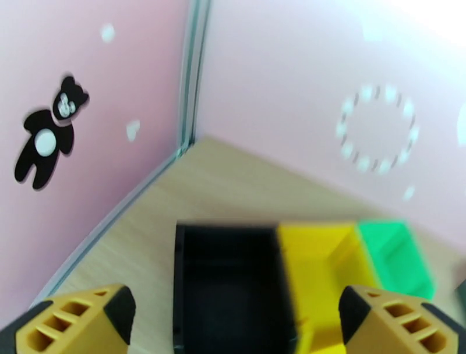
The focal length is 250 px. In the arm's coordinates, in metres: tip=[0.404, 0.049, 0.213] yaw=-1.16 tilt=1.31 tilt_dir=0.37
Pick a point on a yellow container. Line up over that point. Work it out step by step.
Yellow container: pixel (325, 257)
Going straight down, the gripper lands at: (206, 353)
Offset right in the image ~ 0.166 m
Offset up in the image ~ 0.135 m
Image right, in the arm's axes = (cos(yaw), sin(yaw)) = (cos(-1.16), sin(-1.16)) = (0.399, -0.917)
Image up, in the arm's axes = (-sin(yaw), cos(yaw)) = (0.917, 0.399)
Move = offset right * image right + offset up * image up = 0.166 * (0.399, -0.917) + 0.135 * (0.917, 0.399) = (0.190, -0.098) m
Goal = tip + move = (0.404, 0.049) + (0.190, -0.098) = (0.594, -0.049) m
Length of the move = sqrt(0.190**2 + (-0.098)**2) = 0.214 m
Already lined up (within 0.02 m)? 0.214 >= 0.02, so no
